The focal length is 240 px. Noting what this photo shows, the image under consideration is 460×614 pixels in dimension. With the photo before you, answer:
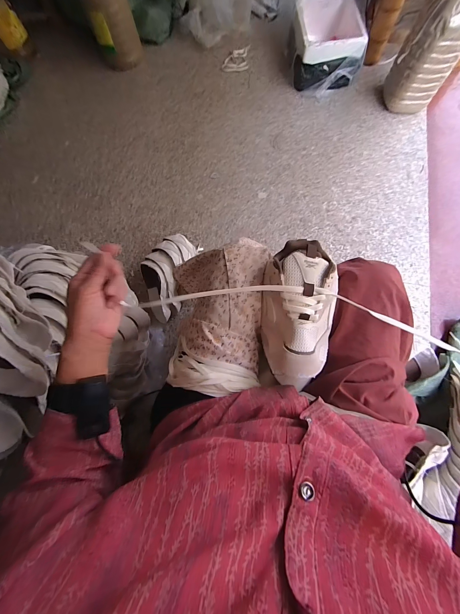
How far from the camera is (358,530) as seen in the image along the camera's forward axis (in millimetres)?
188

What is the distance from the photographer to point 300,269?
36.2 cm

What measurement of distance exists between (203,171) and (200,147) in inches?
5.18

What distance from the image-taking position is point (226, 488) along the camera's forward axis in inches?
8.11

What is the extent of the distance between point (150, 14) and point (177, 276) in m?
1.492

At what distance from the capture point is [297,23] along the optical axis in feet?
3.331

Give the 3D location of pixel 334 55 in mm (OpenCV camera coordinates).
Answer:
(431, -1038, 1000)

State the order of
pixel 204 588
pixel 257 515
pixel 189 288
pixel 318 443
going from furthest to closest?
pixel 189 288 → pixel 318 443 → pixel 257 515 → pixel 204 588

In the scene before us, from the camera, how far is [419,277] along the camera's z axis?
85.0 centimetres

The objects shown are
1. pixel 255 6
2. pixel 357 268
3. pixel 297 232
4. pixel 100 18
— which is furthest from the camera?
pixel 255 6

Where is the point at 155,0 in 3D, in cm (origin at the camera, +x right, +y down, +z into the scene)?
(-34.7, -143.1, 113.4)

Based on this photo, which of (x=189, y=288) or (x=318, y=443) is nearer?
(x=318, y=443)

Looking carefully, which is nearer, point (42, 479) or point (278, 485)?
point (278, 485)

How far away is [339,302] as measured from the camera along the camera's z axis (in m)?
0.391

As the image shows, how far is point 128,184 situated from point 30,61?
3.211 ft

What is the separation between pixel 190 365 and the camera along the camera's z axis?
1.266 feet

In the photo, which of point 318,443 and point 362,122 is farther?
point 362,122

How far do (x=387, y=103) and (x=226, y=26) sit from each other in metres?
0.885

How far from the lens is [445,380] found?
702mm

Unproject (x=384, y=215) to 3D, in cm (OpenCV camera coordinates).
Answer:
(58.5, -34.5, 91.6)

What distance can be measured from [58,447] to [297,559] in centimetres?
27.2

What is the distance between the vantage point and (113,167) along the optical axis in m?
1.032

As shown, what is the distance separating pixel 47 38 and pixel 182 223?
145.2 centimetres
